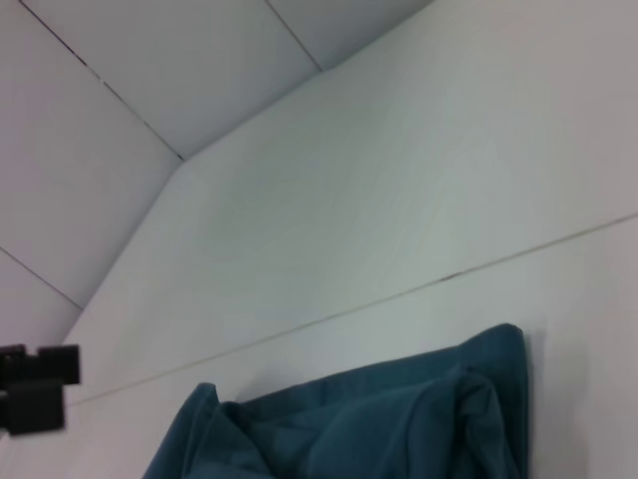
depth of the surface at (x=292, y=75) (cm): 102
depth reading for the surface at (x=585, y=190) (cm): 39
the surface at (x=111, y=213) distance from viewpoint (cm): 108
